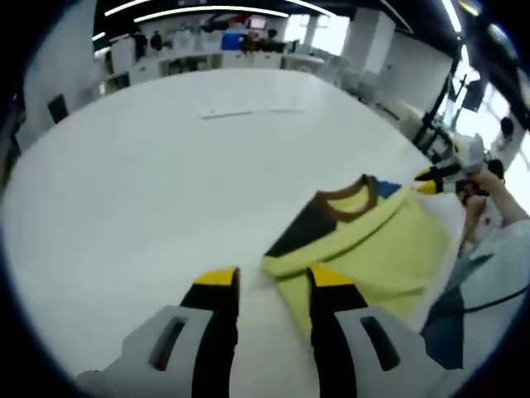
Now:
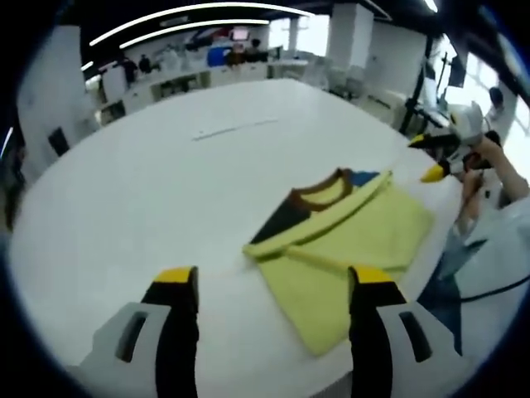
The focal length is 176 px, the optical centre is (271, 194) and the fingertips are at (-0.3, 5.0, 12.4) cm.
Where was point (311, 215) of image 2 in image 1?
[338, 227]
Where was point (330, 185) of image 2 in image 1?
[356, 192]
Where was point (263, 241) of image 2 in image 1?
[287, 254]
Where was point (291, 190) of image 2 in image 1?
[317, 192]
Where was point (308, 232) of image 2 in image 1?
[336, 247]
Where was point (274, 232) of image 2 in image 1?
[298, 243]
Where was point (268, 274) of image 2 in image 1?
[290, 294]
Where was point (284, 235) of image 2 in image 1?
[310, 247]
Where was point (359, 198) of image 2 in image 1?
[385, 212]
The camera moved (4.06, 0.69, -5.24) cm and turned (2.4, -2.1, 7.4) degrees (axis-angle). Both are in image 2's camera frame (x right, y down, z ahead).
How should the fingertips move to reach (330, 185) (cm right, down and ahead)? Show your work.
Same point in image 1: (356, 192)
Lens distortion: too large to triangulate
Depth: about 32.5 cm
Right of the camera: about 11.4 cm
Down from the camera: about -1.8 cm
Offset = (right, down, depth) - fingertips = (11.4, -1.8, 32.5) - (-0.3, 5.0, 12.4) = (11.7, -6.8, 20.1) cm
Is that point where the fingertips would close? no
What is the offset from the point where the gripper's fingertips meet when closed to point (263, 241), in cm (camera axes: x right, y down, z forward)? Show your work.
Same point in image 1: (287, 254)
Lens distortion: small
With the camera's turn undone = (287, 254) rotated by (-2.4, 2.1, -7.4) degrees = (302, 260)
Shift in x = 302 - 263 = 39 px
Pixels from centre = 302 - 271 = 31 px
Depth = (focal length * move right - pixels from centre * move ahead) / shift = (176 * 4.06 - 31 * (-5.24)) / 39 = (714.56 - (-162.44)) / 39 = 877 / 39 = 22.5 cm
Right of the camera = (x - centre x) * depth / focal length = (263 - 271) * 22.5 / 176 = -1.0 cm
Down from the camera = (y - centre y) * depth / focal length = (241 - 194) * 22.5 / 176 = 6.0 cm
Offset = (right, down, depth) - fingertips = (-1.0, 6.0, 22.5) - (-0.3, 5.0, 12.4) = (-0.7, 1.0, 10.1) cm
Is that point where the fingertips would close? no
